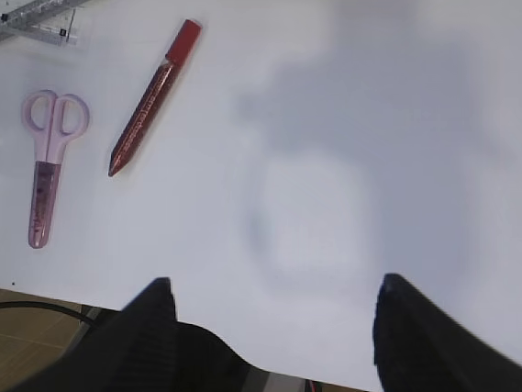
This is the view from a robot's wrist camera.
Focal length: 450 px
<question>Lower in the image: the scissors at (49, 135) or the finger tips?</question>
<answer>The finger tips.</answer>
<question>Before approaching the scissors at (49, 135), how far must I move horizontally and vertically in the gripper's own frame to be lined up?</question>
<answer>16.9 cm to the left / 3.1 cm down.</answer>
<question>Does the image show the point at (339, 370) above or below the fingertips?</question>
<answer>Below.</answer>
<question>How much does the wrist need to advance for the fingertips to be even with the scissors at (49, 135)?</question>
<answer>24.5 cm.</answer>
